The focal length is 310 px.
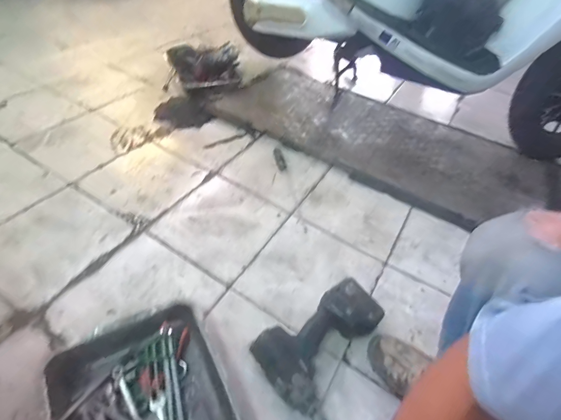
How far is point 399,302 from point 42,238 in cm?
92.1

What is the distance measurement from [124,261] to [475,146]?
4.569ft

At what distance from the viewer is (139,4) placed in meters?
2.198

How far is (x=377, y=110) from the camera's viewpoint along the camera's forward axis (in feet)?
4.737

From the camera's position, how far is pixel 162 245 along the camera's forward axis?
825 millimetres

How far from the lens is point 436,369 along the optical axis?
38.7 cm

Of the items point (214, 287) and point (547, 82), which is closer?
point (214, 287)

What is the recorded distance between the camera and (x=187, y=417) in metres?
0.566

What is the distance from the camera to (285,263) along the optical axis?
818 mm

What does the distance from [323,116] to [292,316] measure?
0.918 m

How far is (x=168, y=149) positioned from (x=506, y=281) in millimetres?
1050

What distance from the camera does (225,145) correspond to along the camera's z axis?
114.1cm

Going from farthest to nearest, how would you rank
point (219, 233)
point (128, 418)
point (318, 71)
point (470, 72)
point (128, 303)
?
point (318, 71) → point (470, 72) → point (219, 233) → point (128, 303) → point (128, 418)

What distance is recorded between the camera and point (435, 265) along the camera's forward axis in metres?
0.864

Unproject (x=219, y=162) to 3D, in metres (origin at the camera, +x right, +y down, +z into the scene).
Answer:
(-0.211, -0.165, 1.083)

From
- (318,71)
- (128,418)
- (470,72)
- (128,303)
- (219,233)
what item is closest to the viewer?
(128,418)

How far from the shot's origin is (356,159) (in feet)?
3.681

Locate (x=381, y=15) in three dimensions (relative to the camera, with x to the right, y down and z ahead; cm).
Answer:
(36.3, -69.7, 111.3)

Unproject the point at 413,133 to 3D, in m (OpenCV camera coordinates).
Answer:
(0.581, -0.334, 1.359)

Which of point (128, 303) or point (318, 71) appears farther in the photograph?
point (318, 71)

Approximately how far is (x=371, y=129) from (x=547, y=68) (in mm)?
646

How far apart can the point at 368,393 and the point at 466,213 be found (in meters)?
0.665

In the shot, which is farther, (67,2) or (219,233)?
(67,2)
